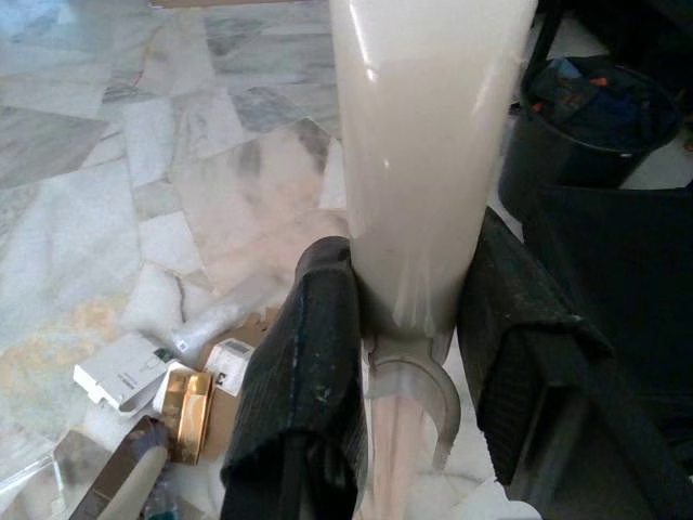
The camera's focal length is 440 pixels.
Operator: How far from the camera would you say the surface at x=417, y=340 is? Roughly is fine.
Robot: 0.08 metres
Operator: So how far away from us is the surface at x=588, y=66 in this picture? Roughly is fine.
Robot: 0.93 metres
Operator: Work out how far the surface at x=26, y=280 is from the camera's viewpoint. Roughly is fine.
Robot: 0.94 metres
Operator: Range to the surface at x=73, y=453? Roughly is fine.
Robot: 0.74 metres
